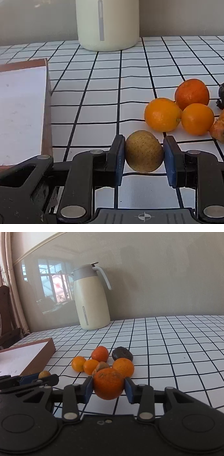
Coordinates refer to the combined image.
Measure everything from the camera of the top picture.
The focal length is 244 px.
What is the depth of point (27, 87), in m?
0.309
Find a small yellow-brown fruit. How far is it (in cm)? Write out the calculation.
Location: (144, 151)
Edge pixels: (144, 130), (144, 173)
Apparent size = 173 - 130 = 43 px
Real size ≈ 2.6 cm
Depth = focal length × real size / apparent size = 244 × 2.6 / 43 = 14.8 cm
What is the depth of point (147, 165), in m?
0.135
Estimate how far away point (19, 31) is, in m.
0.583
